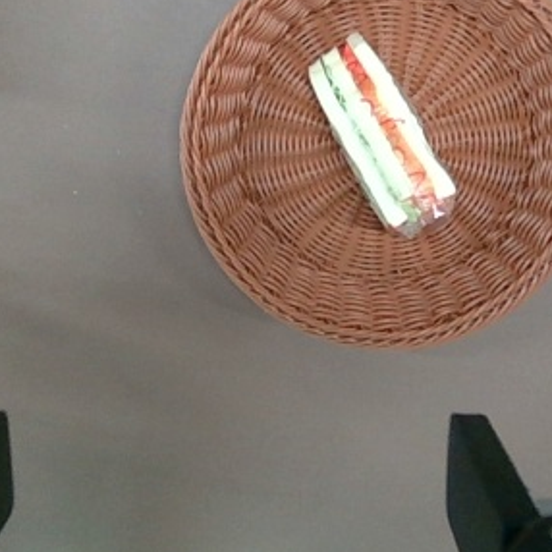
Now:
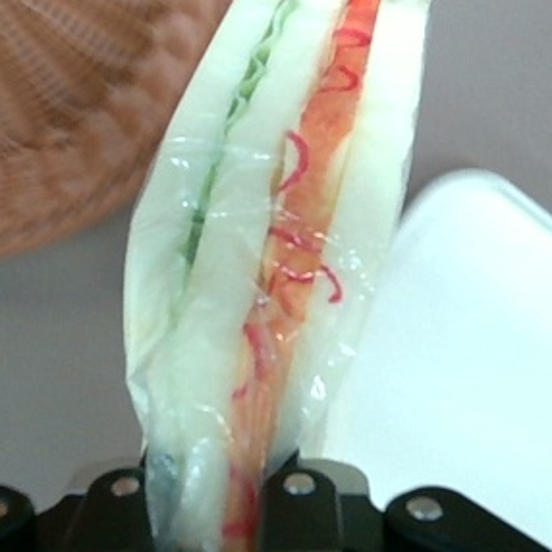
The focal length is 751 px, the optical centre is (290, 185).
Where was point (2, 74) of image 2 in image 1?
[451, 212]
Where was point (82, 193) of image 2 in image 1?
[537, 261]
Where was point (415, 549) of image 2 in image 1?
on the gripper
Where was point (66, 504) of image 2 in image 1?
on the gripper
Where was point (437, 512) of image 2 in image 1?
on the gripper
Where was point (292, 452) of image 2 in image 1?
on the gripper
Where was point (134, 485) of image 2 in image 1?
on the gripper
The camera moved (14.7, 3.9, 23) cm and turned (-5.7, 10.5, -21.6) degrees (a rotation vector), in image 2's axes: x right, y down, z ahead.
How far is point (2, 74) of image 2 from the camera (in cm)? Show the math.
Same point in image 1: (451, 212)
Lens distortion: small
Corrected for the turn = (451, 212) rotated by (5.7, -10.5, 21.6) degrees = (307, 170)
Parallax in x = 307 - 2 = 305 px
Pixels from centre = 307 - 290 = 17 px
Depth = (focal length * move right - pixels from centre * move ahead) / parallax = (751 * 14.7 - 17 * 23) / 305 = (11039.7 - 391) / 305 = 10648.7 / 305 = 34.9 cm
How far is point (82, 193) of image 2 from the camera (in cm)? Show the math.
Same point in image 1: (537, 261)
Lens distortion: small
Corrected for the turn = (537, 261) rotated by (5.7, -10.5, 21.6) degrees = (364, 243)
Parallax in x = 364 - 82 = 282 px
Pixels from centre = 364 - 290 = 74 px
Depth = (focal length * move right - pixels from centre * move ahead) / parallax = (751 * 14.7 - 74 * 23) / 282 = (11039.7 - 1702) / 282 = 9337.7 / 282 = 33.1 cm
